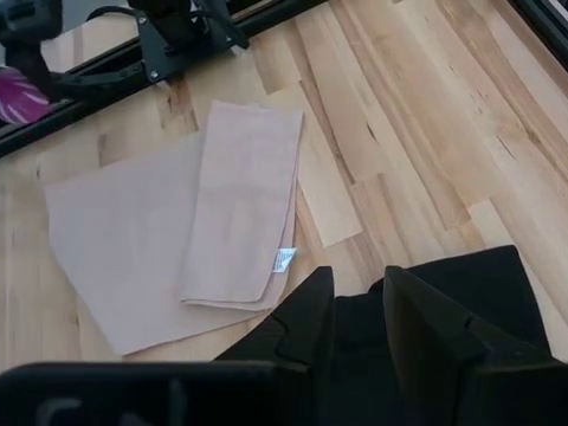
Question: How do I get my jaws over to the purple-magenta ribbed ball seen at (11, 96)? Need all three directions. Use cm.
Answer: left by 31.7 centimetres / up by 3.5 centimetres / forward by 28.6 centimetres

